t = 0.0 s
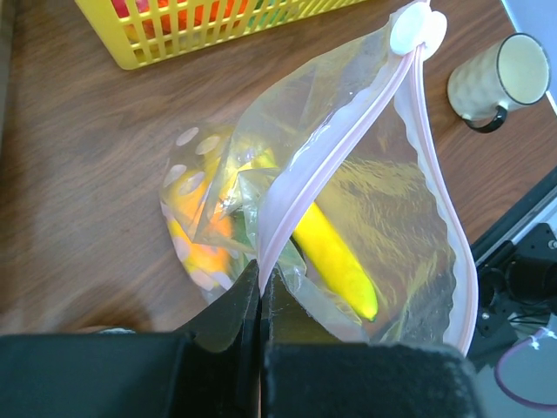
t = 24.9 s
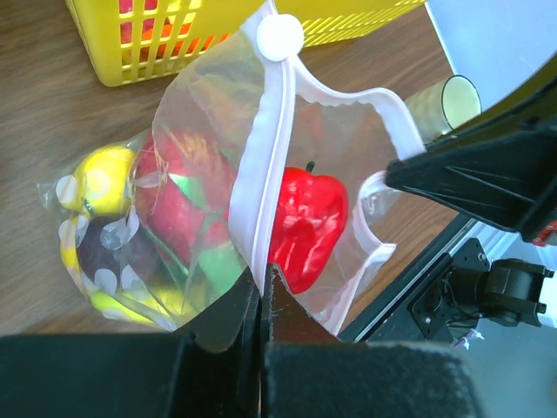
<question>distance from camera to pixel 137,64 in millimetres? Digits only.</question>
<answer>303</answer>
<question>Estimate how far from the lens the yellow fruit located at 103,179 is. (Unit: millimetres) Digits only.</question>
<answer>268</answer>
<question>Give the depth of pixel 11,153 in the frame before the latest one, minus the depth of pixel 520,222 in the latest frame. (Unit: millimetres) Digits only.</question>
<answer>132</answer>
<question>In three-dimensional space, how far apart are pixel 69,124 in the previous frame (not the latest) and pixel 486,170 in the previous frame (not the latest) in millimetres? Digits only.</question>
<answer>544</answer>
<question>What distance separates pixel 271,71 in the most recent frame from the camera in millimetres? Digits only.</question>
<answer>135</answer>
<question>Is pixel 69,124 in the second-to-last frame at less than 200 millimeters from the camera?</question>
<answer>nope</answer>
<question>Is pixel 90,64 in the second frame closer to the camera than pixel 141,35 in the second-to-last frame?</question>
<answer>nope</answer>
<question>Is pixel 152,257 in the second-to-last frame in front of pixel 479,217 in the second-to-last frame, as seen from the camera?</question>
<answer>yep</answer>
